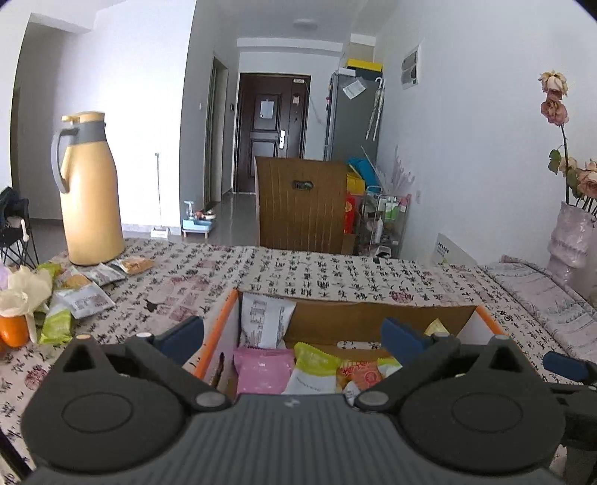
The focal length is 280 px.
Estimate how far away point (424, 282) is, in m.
0.54
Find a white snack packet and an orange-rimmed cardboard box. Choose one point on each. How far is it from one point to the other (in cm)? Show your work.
White snack packet: at (264, 315), depth ≈ 32.4 cm
Orange-rimmed cardboard box: at (320, 324), depth ≈ 33.5 cm
Offset in the image plane ≈ 6.9 cm
Depth offset = 33.5 − 32.4 = 1.1 cm
Straight-line distance = √(offset in the image plane² + depth offset²) = √(6.9² + 1.1²) = 7.0 cm
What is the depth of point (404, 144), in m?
2.05
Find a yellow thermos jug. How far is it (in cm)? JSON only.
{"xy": [86, 179], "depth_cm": 41.4}
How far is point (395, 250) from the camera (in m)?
2.11
